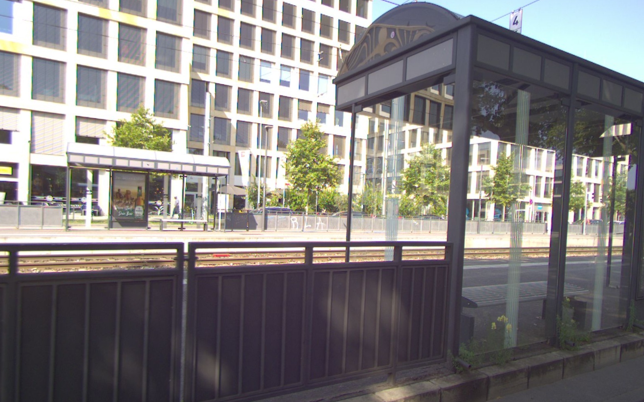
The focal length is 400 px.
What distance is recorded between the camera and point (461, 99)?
308 cm

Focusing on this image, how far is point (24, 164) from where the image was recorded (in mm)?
27846

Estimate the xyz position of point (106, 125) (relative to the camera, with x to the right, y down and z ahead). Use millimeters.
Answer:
(-16777, -5646, 30735)

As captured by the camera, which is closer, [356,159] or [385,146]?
[385,146]

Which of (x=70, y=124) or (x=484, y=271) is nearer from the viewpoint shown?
(x=484, y=271)

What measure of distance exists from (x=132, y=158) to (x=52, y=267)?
6081 mm

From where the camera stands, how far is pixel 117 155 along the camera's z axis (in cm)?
1358

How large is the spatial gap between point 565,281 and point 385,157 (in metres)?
5.33

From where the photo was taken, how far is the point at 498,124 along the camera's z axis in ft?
20.4

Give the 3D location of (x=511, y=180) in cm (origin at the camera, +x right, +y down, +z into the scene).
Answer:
(2021, -202, 4448)

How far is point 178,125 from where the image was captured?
33595 millimetres

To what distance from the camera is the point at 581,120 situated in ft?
23.2

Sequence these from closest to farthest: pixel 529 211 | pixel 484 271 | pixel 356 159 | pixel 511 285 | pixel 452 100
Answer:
1. pixel 452 100
2. pixel 511 285
3. pixel 484 271
4. pixel 529 211
5. pixel 356 159

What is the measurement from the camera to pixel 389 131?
3.82 meters

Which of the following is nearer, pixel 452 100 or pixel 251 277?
pixel 452 100

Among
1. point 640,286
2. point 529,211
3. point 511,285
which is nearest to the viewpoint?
point 640,286

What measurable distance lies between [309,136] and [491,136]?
2755 centimetres

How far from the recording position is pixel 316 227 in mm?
19959

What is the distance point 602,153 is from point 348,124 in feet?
18.3

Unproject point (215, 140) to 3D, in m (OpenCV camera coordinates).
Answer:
(-12.38, -6.80, 46.53)

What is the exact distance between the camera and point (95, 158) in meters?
13.2

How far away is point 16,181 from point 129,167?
19.0 metres

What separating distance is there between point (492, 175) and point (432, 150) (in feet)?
37.1
